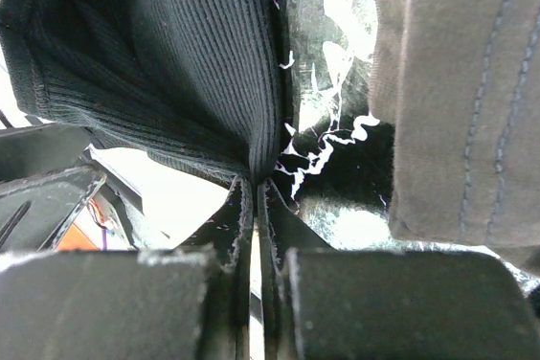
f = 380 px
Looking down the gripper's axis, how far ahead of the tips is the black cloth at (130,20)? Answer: 4.6 cm
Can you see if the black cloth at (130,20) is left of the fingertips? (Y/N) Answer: Y
